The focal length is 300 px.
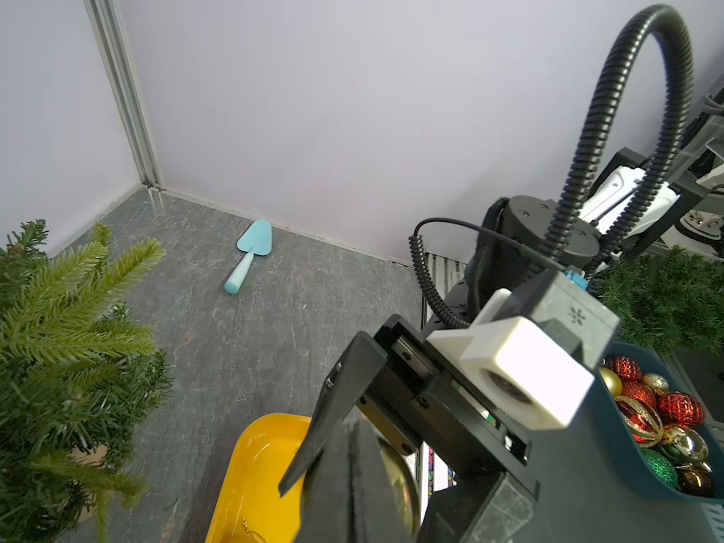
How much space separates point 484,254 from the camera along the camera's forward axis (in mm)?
186

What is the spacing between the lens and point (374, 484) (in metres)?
0.069

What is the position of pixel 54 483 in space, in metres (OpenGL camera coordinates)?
(-0.187, -0.120, -0.175)

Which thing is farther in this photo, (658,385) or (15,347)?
(658,385)

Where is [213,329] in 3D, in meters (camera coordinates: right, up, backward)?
(-0.261, -0.094, -0.521)

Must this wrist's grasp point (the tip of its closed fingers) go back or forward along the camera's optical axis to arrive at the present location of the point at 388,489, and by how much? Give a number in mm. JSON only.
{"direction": "back", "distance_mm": 27}

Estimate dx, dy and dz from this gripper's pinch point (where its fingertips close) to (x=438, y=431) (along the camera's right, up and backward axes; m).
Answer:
(0.044, -0.028, -0.066)

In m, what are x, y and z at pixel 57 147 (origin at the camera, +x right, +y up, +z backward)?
(-0.554, 0.211, -0.517)

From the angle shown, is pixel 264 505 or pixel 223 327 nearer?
pixel 264 505

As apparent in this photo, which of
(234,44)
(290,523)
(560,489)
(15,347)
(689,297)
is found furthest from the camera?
(689,297)

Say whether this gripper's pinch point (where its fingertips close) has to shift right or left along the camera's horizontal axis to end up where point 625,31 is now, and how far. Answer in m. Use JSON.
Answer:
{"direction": "right", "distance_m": 0.098}

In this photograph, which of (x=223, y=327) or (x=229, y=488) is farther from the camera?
(x=223, y=327)

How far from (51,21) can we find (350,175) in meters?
0.552

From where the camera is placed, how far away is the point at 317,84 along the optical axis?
1.826ft

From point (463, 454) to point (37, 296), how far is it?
0.288 metres

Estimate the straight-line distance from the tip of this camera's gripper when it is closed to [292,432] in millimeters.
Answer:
375

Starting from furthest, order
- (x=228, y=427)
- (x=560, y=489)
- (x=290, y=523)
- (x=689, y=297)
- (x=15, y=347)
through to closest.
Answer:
(x=689, y=297)
(x=560, y=489)
(x=228, y=427)
(x=290, y=523)
(x=15, y=347)

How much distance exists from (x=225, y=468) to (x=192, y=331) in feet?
0.708

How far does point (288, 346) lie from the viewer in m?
0.535

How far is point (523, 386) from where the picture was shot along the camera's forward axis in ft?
0.303

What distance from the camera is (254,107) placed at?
1.962 ft

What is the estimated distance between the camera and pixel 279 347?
53.1cm

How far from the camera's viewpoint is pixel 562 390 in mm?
94

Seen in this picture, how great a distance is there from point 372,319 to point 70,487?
477mm

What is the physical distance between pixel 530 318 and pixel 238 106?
0.672 m

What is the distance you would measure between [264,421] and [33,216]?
21.19 inches

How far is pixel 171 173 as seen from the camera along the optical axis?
729 millimetres
